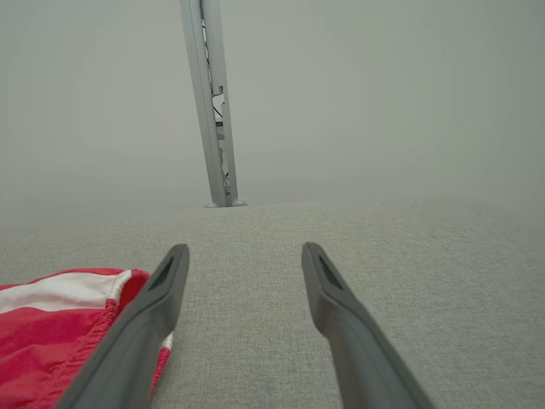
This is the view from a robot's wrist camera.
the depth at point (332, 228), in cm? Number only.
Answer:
33.0
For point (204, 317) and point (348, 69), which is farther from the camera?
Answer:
point (348, 69)
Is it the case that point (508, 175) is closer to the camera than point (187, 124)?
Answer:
No.
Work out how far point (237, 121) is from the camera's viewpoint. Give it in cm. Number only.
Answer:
62.8
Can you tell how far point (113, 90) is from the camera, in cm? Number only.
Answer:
56.9
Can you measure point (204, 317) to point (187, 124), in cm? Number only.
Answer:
50.7
